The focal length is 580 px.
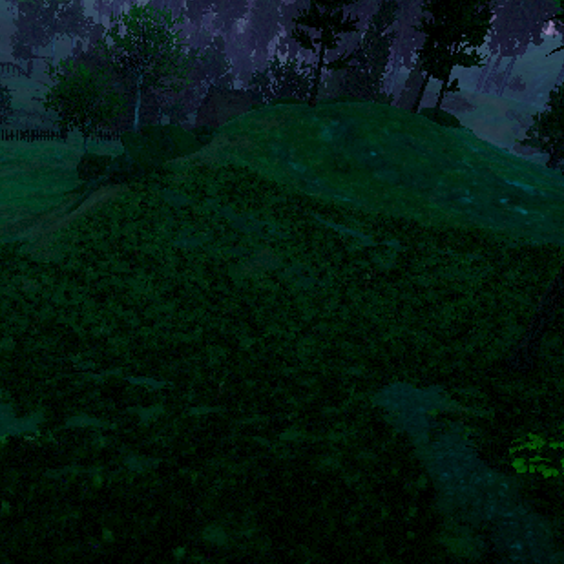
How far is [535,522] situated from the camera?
10980mm

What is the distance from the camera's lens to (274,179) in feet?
131

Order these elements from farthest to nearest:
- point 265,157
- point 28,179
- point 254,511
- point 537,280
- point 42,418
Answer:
1. point 28,179
2. point 265,157
3. point 537,280
4. point 42,418
5. point 254,511

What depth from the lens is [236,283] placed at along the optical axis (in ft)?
96.3

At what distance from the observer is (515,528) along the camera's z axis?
10994mm

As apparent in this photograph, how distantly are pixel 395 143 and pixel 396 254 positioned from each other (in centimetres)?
1822

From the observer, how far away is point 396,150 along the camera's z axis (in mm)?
45684

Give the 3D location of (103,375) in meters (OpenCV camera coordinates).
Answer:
(-6.62, 3.46, 20.91)

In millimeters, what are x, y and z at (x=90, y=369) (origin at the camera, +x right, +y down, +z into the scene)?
(-7237, 3328, 21352)

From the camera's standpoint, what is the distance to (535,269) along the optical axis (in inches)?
1137

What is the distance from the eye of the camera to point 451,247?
32223 millimetres

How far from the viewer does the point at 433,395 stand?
1880cm

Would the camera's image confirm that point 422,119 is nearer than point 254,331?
No

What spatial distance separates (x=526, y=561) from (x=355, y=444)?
5.80 m

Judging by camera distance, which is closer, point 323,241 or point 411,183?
point 323,241

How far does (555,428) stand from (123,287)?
20501 mm

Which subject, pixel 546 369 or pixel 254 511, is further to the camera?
pixel 546 369

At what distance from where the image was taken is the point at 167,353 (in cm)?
2348

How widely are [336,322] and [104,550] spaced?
17.4 metres

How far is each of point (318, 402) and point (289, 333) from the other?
627 centimetres

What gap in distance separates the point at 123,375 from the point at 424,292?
45.2 ft

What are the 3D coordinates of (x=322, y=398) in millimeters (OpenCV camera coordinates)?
(1301, 3893, 18992)

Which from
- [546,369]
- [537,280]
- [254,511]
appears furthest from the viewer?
[537,280]
